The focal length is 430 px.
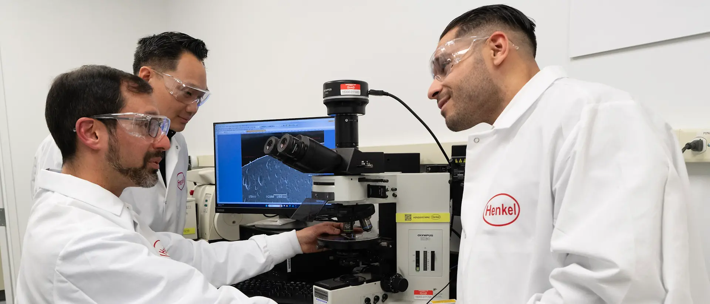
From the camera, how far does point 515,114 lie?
0.89 metres

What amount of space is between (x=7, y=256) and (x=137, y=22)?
184 centimetres

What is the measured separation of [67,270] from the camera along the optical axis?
2.75 feet

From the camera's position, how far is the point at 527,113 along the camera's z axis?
883 millimetres

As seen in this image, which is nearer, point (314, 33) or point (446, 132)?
point (446, 132)

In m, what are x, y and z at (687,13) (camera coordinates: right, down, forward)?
(0.86, -0.36, 1.11)

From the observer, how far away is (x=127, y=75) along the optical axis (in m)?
1.08

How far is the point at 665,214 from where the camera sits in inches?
26.3

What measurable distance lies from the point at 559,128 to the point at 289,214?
1.21 metres

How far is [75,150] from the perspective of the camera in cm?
101

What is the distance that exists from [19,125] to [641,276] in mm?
3368

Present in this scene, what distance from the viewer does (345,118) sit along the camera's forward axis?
1.22m

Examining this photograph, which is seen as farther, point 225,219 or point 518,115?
point 225,219

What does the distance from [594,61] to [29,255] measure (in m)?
1.55

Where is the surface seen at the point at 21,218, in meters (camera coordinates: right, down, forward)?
(-2.18, 0.44, 2.80)

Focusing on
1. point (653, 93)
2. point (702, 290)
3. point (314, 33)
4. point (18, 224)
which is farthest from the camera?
point (18, 224)

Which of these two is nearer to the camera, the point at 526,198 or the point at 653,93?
the point at 526,198

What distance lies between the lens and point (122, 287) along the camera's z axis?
0.86 metres

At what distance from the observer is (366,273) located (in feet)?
4.14

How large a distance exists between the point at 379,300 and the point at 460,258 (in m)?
0.36

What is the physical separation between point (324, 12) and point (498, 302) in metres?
1.72

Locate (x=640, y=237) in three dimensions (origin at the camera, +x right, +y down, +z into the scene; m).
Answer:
(0.43, 0.13, 0.65)

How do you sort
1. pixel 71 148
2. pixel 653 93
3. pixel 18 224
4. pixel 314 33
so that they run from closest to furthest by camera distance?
pixel 71 148
pixel 653 93
pixel 314 33
pixel 18 224
